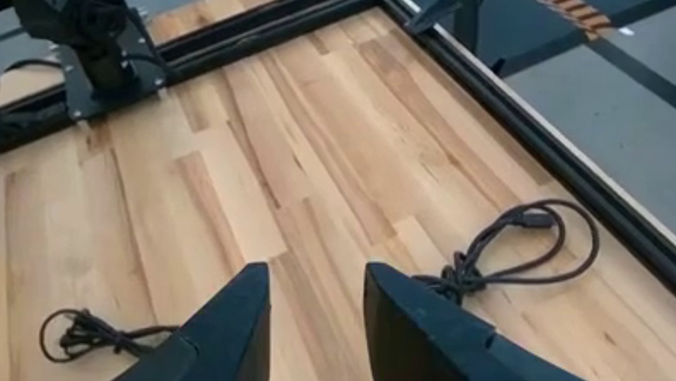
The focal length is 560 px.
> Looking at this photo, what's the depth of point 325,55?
About 70.7 cm
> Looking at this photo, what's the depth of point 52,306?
About 50.5 cm
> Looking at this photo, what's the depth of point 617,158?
About 165.0 cm
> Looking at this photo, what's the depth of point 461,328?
About 8.0 cm
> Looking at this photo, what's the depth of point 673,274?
About 46.3 cm
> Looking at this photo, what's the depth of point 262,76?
About 69.6 cm
